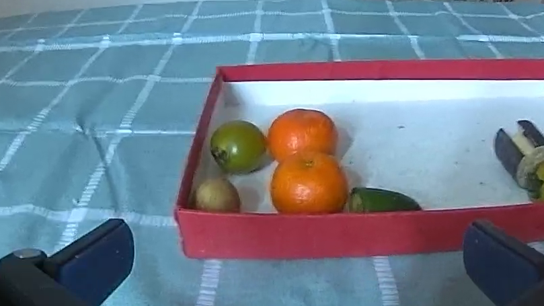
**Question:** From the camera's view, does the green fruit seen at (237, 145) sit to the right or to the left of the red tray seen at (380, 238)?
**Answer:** Left

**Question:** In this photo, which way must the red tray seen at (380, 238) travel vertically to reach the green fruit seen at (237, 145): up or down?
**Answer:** Up

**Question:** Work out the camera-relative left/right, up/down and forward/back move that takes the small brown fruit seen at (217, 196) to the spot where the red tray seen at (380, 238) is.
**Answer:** 8.5 centimetres to the right, 1.9 centimetres down and 1.6 centimetres back

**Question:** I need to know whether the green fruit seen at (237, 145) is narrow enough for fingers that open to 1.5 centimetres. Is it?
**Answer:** No

